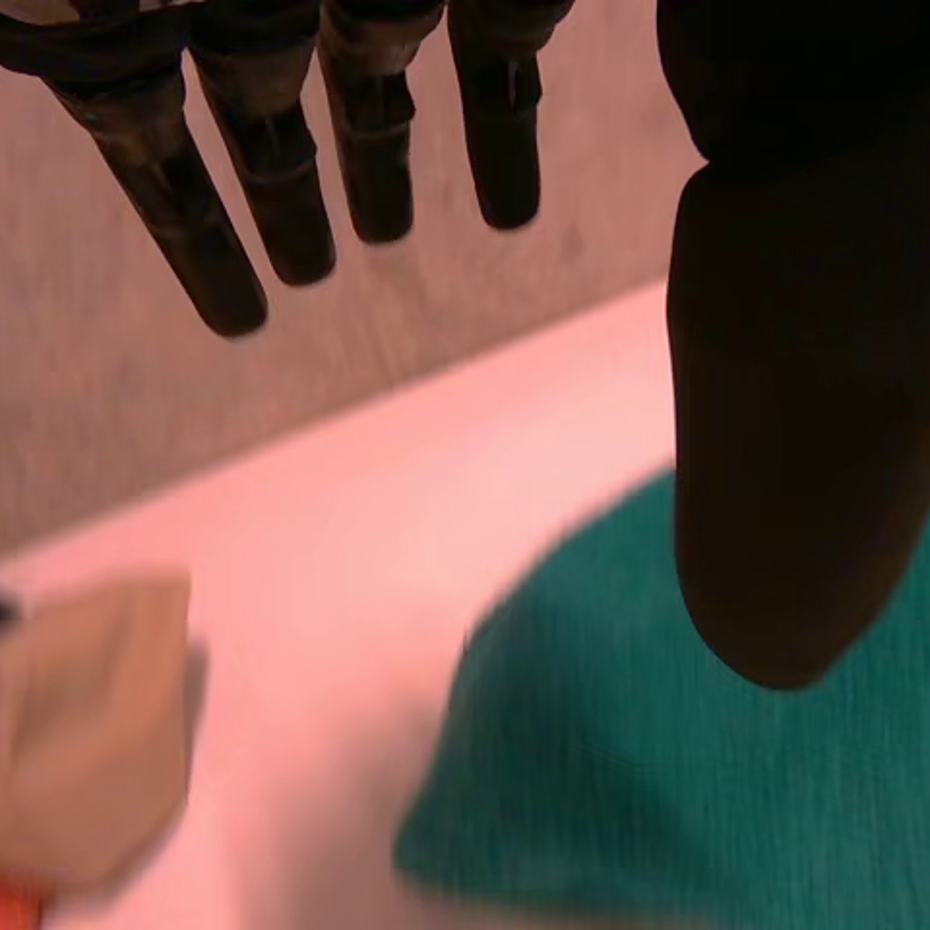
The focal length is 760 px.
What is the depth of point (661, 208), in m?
0.78
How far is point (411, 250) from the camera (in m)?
0.68
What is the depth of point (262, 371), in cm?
64.3
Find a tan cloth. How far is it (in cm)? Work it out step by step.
Location: (39, 729)
Endpoints: (42, 603), (42, 890)
Span in the image = 890 - 603 = 287 px
True span: about 9.5 cm
Depth = focal length * true span / span in the image = 760 * 9.5 / 287 = 25.2 cm
